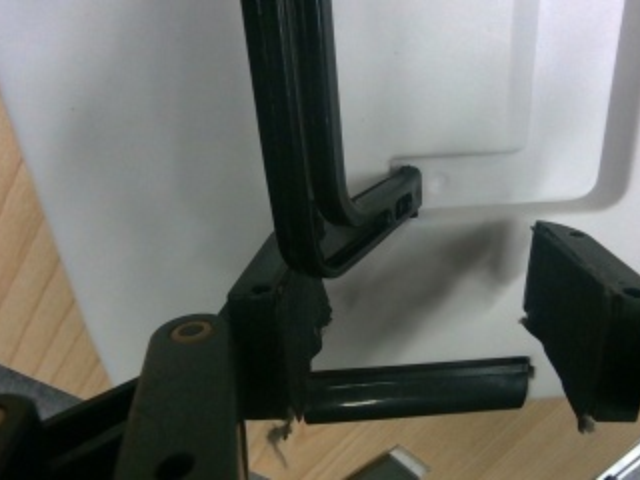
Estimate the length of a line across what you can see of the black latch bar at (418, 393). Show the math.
Real size: about 1.6 cm
Edges: (416, 364), (420, 415)
Apparent size = sqrt((420 - 416)^2 + (415 - 364)^2) = 51 px
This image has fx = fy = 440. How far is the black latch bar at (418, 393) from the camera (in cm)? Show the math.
Distance from the camera = focal length * real size / apparent size = 440 * 1.6 / 51 = 13.8 cm
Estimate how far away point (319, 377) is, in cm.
13.2
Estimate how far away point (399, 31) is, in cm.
10.0
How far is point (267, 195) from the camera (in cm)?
11.0
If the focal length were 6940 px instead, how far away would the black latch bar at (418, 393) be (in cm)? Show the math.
Distance from the camera = focal length * real size / apparent size = 6940 * 1.6 / 51 = 217.7 cm
